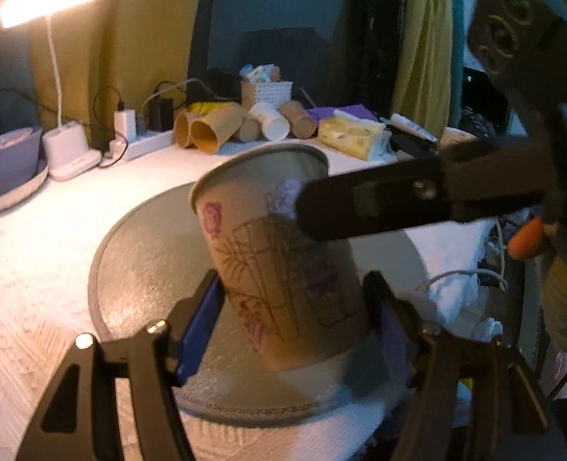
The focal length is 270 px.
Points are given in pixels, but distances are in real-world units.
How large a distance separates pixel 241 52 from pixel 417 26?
0.79 meters

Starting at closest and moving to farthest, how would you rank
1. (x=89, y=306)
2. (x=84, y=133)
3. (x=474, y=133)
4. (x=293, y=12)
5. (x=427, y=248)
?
(x=89, y=306)
(x=427, y=248)
(x=84, y=133)
(x=293, y=12)
(x=474, y=133)

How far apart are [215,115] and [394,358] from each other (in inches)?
17.41

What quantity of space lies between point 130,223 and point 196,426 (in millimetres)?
211

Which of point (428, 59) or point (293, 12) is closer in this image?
point (293, 12)

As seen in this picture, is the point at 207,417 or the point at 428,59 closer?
the point at 207,417

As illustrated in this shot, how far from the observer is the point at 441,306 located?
0.19 m

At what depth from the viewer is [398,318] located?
0.260 ft

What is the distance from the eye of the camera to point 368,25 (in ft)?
2.78

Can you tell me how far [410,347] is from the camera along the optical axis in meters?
0.07

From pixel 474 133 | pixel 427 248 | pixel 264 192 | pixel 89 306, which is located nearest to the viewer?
pixel 264 192

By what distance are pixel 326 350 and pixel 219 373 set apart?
79 millimetres

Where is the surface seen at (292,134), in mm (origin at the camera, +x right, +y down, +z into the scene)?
(18, -203, 540)

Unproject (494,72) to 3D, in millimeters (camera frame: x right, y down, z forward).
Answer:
(120, -87, 93)

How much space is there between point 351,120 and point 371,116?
0.769 feet

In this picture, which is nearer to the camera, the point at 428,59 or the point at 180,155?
the point at 180,155

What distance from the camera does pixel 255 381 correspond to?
0.13m

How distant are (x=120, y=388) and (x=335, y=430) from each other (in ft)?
0.41

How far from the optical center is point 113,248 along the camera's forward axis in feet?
0.69

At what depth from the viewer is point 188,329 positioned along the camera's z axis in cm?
7.7

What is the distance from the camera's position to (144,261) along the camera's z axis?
0.20 meters

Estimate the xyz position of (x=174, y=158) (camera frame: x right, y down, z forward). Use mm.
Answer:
(-187, -119, 413)

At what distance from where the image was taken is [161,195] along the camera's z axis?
30.1 cm
